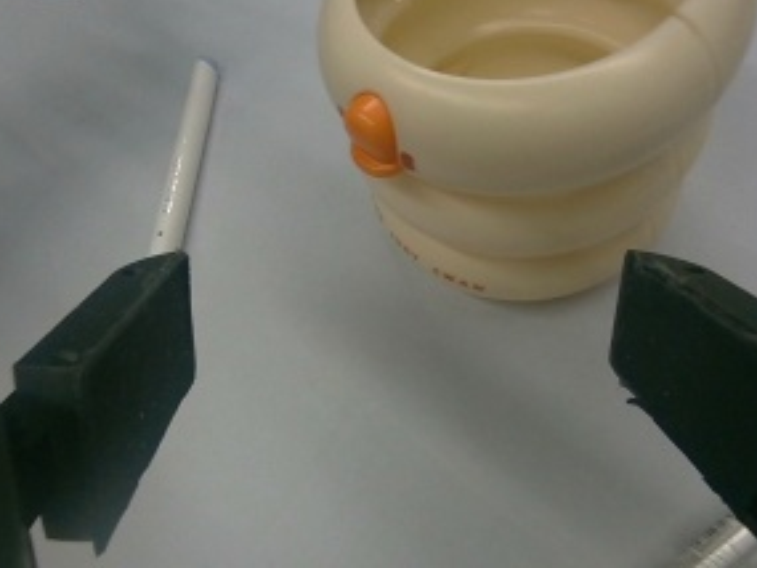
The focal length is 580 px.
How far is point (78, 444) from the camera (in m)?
0.065
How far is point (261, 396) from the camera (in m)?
0.204
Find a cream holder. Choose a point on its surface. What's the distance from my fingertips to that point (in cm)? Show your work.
Where the fingertips would meet: at (394, 293), depth ≈ 11.2 cm
Cream holder: at (532, 104), depth ≈ 11.4 cm
Ahead = object depth - fingertip depth = 11.4 - 11.2 = 0.2 cm
Right of the fingertips ≈ 2.8 cm
Down from the fingertips ≈ -3.7 cm
Straight-line distance = sqrt(ahead^2 + right^2 + down^2) = sqrt(0.2^2 + 2.8^2 + (-3.7)^2) = 4.6 cm
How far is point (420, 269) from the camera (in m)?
0.211
